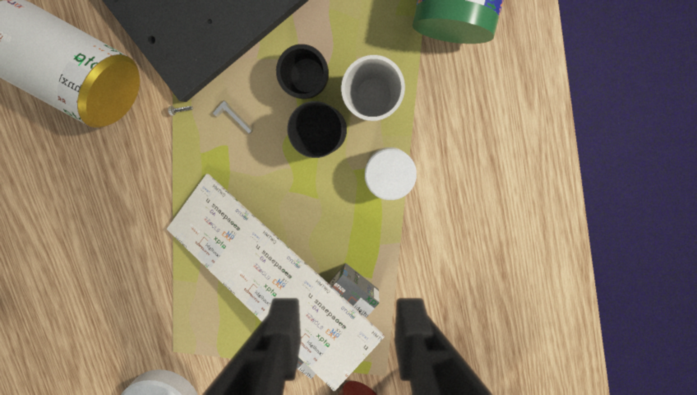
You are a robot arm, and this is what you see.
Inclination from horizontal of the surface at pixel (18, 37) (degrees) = 19 degrees
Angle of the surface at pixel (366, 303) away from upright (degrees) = 90 degrees
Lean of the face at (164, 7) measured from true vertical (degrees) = 90 degrees
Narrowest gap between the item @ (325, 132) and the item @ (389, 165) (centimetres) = 3.0 centimeters
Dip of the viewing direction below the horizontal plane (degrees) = 79 degrees
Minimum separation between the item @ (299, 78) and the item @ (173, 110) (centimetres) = 9.9 centimeters
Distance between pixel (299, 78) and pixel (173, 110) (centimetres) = 13.3 centimeters
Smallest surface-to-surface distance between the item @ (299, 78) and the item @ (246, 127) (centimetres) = 5.5 centimeters
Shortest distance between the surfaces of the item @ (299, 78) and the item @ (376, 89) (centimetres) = 2.0 centimeters
